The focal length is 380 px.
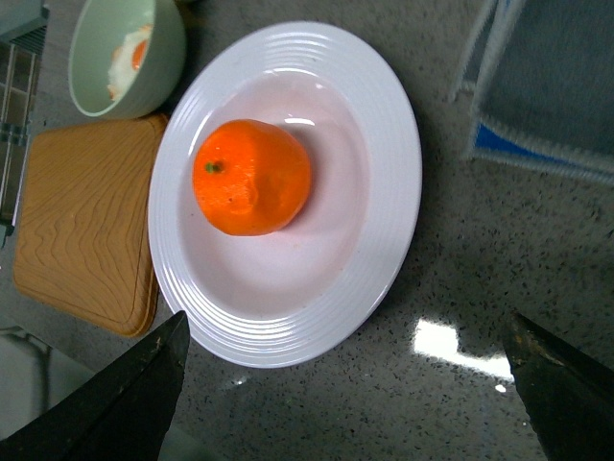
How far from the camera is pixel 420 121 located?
0.741 ft

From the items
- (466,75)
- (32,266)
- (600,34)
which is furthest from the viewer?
(32,266)

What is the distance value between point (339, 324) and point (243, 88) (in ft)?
0.595

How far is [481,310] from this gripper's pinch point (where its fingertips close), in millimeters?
129

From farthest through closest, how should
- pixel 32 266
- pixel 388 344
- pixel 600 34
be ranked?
pixel 32 266 > pixel 388 344 > pixel 600 34

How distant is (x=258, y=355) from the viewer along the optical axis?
0.762ft

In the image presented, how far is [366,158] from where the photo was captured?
0.215 meters

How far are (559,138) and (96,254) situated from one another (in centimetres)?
39.8

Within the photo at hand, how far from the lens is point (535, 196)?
18.8 centimetres

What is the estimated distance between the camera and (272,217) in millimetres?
230

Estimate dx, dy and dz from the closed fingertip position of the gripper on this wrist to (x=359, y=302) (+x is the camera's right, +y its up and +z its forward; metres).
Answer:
(0.019, -0.012, 0.100)

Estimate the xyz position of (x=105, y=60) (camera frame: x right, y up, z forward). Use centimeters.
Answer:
(-20.5, 17.7, 38.4)

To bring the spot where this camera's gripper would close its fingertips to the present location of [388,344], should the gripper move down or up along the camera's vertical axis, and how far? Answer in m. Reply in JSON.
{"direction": "down", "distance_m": 0.042}

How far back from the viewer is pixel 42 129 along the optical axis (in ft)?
1.751

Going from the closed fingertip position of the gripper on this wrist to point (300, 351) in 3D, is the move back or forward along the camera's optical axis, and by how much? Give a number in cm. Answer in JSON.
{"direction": "forward", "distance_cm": 11.6}

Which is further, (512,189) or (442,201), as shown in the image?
(442,201)

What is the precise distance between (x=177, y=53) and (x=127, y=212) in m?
0.152

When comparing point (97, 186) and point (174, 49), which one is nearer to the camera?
point (174, 49)

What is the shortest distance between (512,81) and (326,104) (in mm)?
106

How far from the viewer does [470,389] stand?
0.197m

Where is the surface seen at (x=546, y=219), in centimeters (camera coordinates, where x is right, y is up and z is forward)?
(11.6, 0.8, 18.5)

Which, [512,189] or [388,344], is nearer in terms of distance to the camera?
[512,189]

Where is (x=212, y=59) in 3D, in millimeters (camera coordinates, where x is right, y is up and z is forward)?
(-85, 158, 341)

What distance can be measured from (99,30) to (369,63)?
310mm

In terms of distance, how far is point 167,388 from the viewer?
0.286ft

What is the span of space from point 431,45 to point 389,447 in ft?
0.776

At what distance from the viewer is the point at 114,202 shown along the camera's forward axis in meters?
0.379
